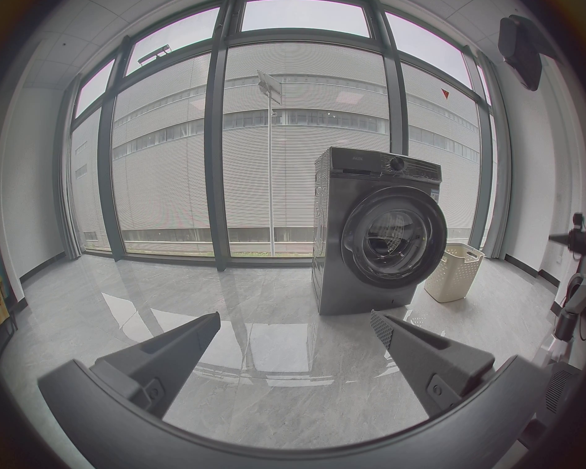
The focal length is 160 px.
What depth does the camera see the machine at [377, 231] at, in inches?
27.5in
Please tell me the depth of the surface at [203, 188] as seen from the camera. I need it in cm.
119.6cm
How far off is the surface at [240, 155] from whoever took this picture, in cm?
114.0cm
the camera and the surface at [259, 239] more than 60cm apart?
yep
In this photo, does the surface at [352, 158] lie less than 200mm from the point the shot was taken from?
nope
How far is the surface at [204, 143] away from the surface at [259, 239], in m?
0.865m
